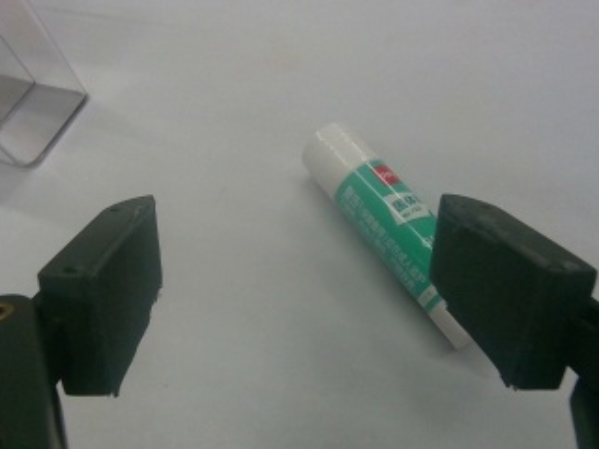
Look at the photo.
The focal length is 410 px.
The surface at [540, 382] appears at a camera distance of 0.076 metres.
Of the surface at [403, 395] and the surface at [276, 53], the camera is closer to the surface at [403, 395].
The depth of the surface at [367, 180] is 0.156 metres.
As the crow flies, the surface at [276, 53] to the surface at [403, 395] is 0.191 metres.
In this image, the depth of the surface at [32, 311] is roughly 0.065 metres.
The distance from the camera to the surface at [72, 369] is 0.069 metres.
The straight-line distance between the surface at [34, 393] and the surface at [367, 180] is 0.128 metres.
